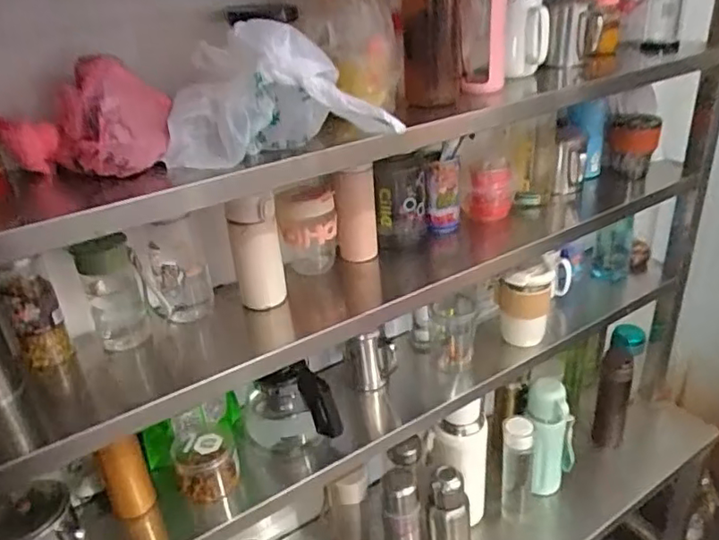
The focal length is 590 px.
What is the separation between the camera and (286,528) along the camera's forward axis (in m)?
1.162

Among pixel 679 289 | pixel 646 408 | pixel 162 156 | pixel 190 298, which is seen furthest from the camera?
pixel 646 408

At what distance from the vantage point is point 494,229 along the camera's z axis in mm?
1025

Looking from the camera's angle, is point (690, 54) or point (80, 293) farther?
point (690, 54)

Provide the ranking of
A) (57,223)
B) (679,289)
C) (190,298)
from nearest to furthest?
(57,223) → (190,298) → (679,289)

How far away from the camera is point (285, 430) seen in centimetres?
89.9

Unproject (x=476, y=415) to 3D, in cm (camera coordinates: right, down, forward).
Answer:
(20.2, 25.1, 102.1)

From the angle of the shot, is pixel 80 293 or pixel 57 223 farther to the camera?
pixel 80 293

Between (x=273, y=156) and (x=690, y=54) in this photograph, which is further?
(x=690, y=54)

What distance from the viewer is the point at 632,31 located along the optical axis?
115.0 cm

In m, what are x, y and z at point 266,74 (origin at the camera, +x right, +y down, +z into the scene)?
(-0.091, -0.193, 0.583)

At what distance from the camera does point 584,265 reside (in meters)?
1.243

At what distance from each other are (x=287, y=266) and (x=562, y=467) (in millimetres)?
690

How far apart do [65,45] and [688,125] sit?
1042 millimetres

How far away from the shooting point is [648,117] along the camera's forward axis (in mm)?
1085

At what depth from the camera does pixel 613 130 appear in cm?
110.2

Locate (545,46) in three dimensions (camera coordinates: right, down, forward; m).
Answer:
(0.297, -0.356, 0.939)

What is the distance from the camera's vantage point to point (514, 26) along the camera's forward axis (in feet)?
2.905

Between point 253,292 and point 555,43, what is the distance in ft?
2.049

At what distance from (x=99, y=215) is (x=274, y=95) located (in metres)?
0.212

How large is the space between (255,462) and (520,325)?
1.690ft

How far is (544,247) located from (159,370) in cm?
60.1

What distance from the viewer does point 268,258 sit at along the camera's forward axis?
78.2 centimetres
